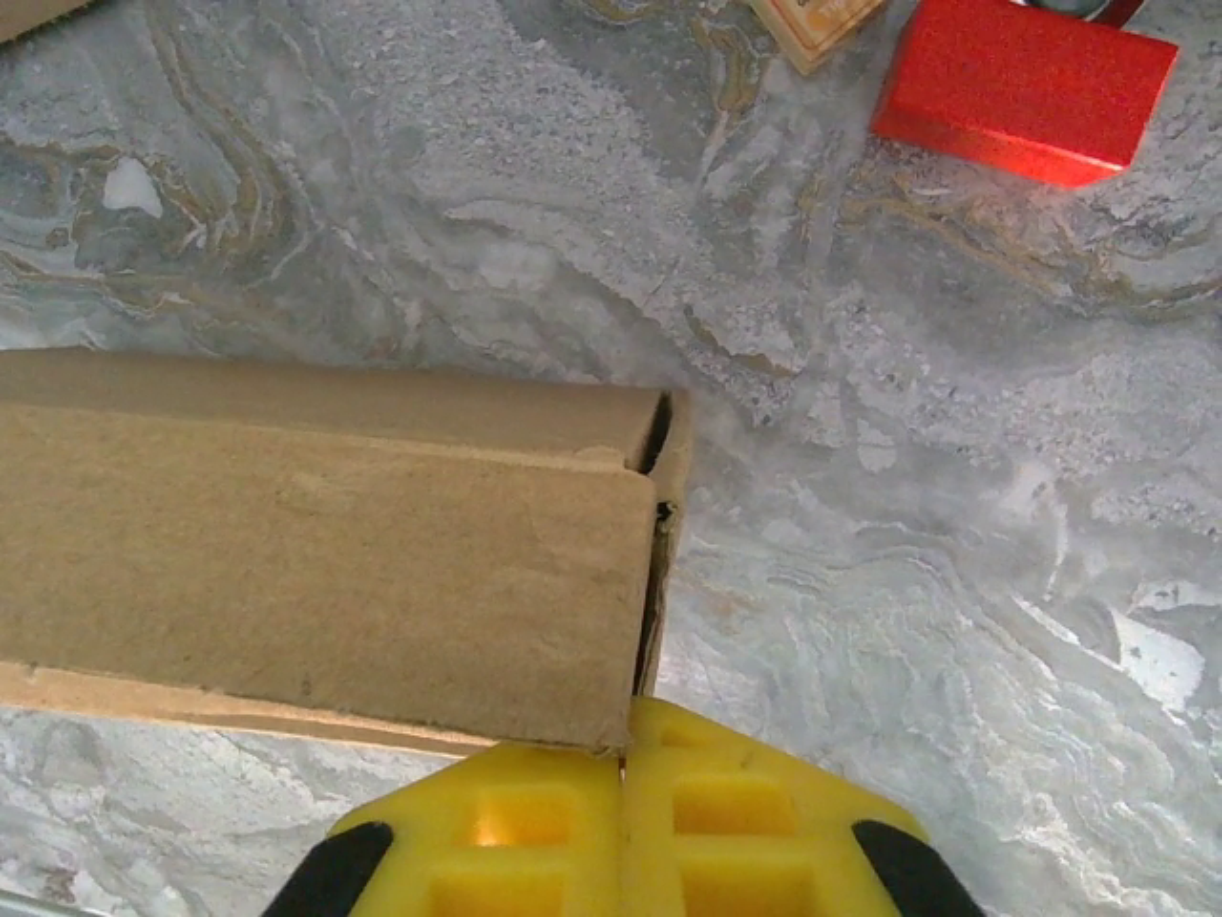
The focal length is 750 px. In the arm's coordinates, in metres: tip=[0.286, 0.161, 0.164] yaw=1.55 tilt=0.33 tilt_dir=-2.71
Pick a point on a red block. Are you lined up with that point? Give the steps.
Red block: at (1045, 96)
Where the gripper would land: (688, 503)
Error right in the picture ≈ 0.089 m
Error up in the picture ≈ 0.108 m
Picture right, in the arm's axes = (cos(yaw), sin(yaw)) = (cos(1.55), sin(1.55)) = (0.021, 1.000)
Picture up, in the arm's axes = (-sin(yaw), cos(yaw)) = (-1.000, 0.021)
Move = error right × picture right + error up × picture up = 0.089 × (0.021, 1.000) + 0.108 × (-1.000, 0.021) = (-0.106, 0.091) m
Target = tip + move = (0.286, 0.161) + (-0.106, 0.091) = (0.180, 0.252) m
Distance to move = √((-0.106)² + 0.091²) = 0.140 m
Lined up (within 0.02 m)? 0.140 ≥ 0.02, so no
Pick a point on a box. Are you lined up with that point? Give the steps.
Box: at (358, 554)
Where the gripper would land: (688, 503)
Error right in the picture ≈ -0.034 m
Error up in the picture ≈ 0.023 m (measured in the arm's xy plane; from this camera angle, the point appears below the landing spot)
Picture right, in the arm's axes = (cos(yaw), sin(yaw)) = (cos(1.55), sin(1.55)) = (0.021, 1.000)
Picture up, in the arm's axes = (-sin(yaw), cos(yaw)) = (-1.000, 0.021)
Move = error right × picture right + error up × picture up = -0.034 × (0.021, 1.000) + 0.023 × (-1.000, 0.021) = (-0.024, -0.034) m
Target = tip + move = (0.286, 0.161) + (-0.024, -0.034) = (0.262, 0.127) m
Distance to move = √((-0.024)² + (-0.034)²) = 0.042 m
Lined up (within 0.02 m)? 0.042 ≥ 0.02, so no
